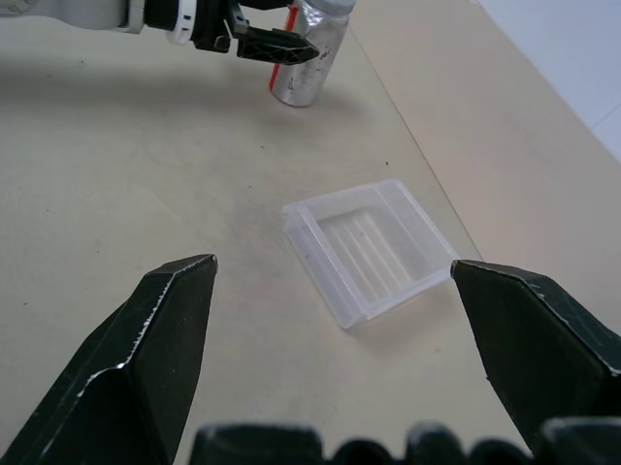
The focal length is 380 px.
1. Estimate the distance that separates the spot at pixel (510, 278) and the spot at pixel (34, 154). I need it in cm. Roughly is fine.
31
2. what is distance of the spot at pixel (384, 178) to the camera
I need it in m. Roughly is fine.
0.39
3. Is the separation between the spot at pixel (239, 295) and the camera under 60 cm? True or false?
True.
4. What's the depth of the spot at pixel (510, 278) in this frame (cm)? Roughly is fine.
8
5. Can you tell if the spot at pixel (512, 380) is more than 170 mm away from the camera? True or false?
False.
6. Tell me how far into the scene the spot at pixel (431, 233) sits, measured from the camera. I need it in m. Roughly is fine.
0.32
